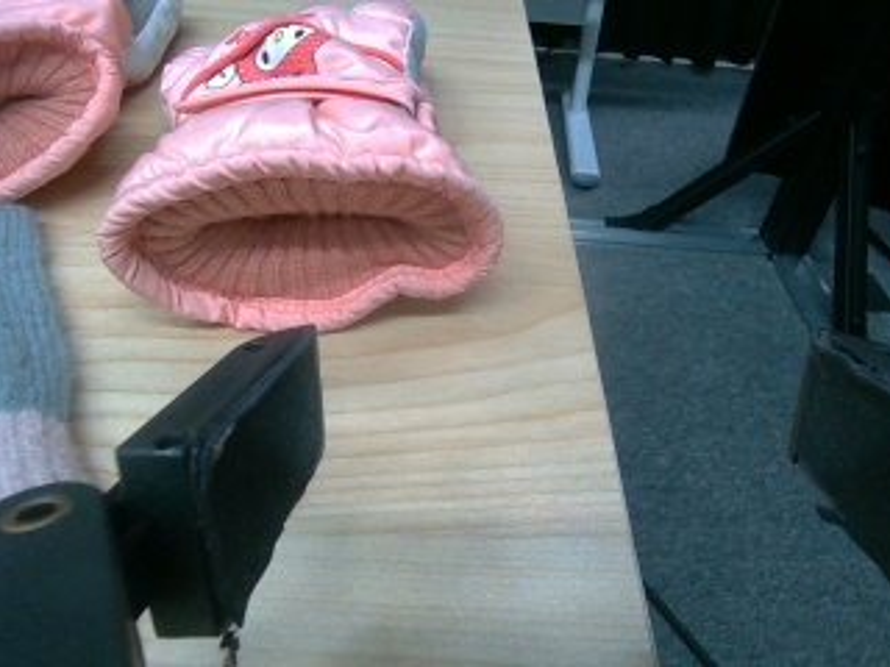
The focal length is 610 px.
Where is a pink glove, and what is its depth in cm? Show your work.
Pixel: (304, 209)
Opposite edges: (98, 232), (438, 134)
Size in the image = sqrt((438 - 98)^2 + (232 - 134)^2) = 354 px
Real size ≈ 8.2 cm
Distance from the camera = focal length * real size / size in the image = 610 * 8.2 / 354 = 14.1 cm
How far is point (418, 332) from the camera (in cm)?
17.5
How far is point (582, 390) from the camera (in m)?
0.164
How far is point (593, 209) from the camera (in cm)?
135.4
